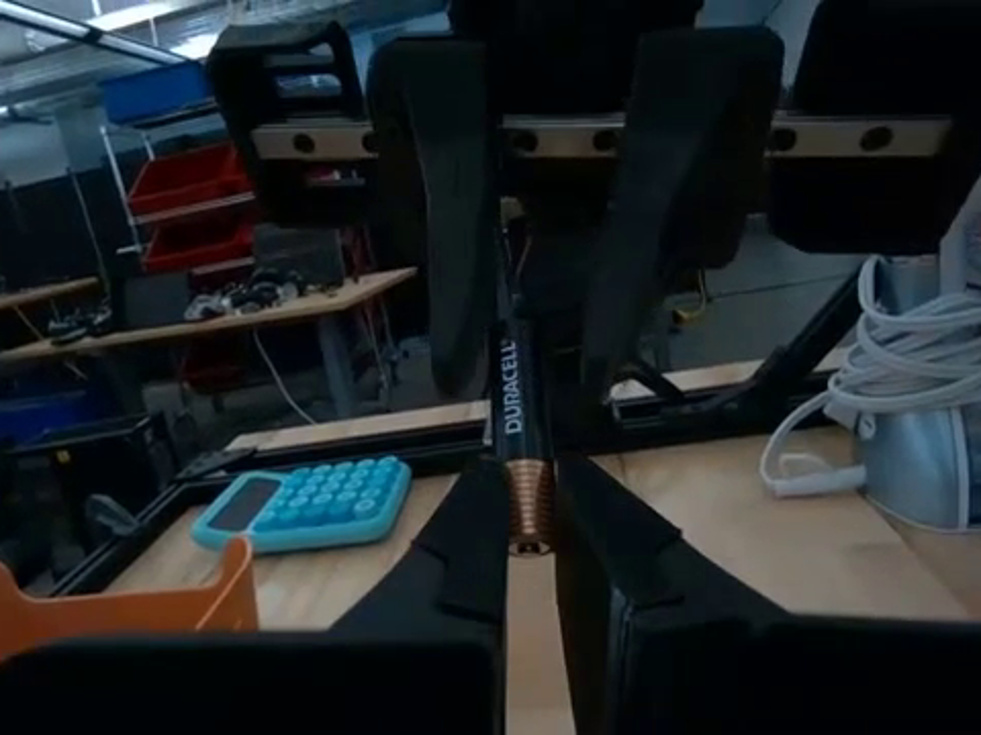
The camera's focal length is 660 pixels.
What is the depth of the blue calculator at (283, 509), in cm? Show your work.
True span: about 16.1 cm
Edge pixels: (197, 519), (404, 497)
Span in the image = sqrt((404 - 197)^2 + (519 - 497)^2) = 208 px
Depth = focal length * true span / span in the image = 660 * 16.1 / 208 = 51.1 cm
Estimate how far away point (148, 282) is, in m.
2.697
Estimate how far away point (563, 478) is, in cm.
9.4
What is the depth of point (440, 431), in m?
0.614
